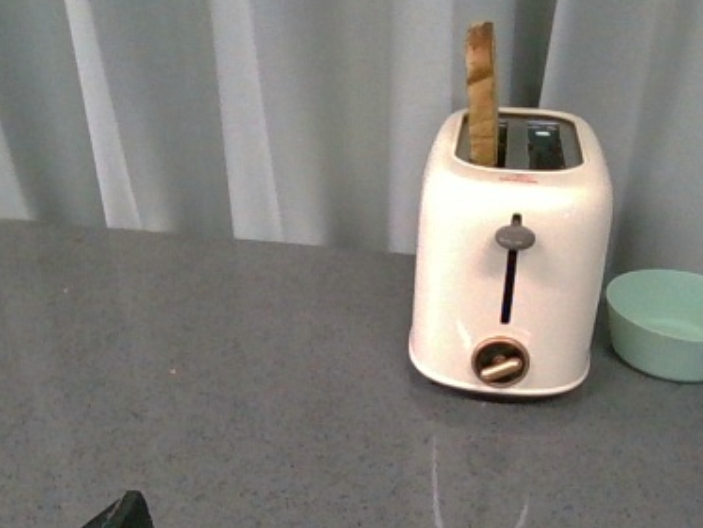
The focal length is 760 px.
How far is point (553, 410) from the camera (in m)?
0.55
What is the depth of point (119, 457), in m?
0.49
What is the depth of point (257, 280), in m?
0.73
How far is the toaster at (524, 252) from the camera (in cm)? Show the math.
True size ≈ 12.2 cm
Edge pixels: (417, 243), (603, 260)
Size in pixels = sqrt((603 - 417)^2 + (260 - 243)^2) = 187 px
Distance = focal length * true size / size in pixels = 760 * 12.2 / 187 = 49.6 cm
